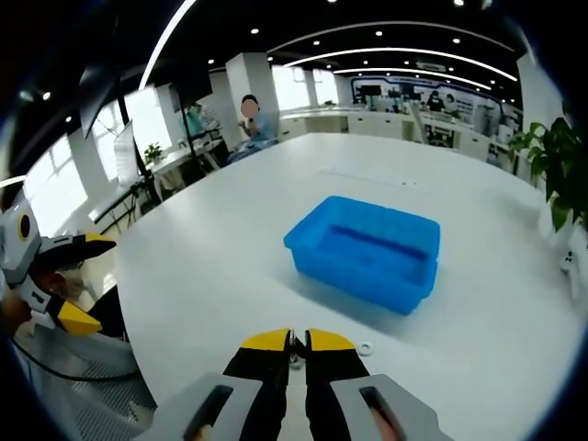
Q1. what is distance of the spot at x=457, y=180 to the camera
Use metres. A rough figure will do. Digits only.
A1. 0.39

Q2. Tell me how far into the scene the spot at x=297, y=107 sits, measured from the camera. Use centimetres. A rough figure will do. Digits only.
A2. 493

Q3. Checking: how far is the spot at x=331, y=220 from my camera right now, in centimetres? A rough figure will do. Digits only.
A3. 29

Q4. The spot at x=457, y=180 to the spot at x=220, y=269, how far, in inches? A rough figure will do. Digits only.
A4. 24

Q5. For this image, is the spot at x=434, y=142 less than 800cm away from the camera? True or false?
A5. True

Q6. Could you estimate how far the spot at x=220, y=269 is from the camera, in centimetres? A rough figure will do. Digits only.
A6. 28

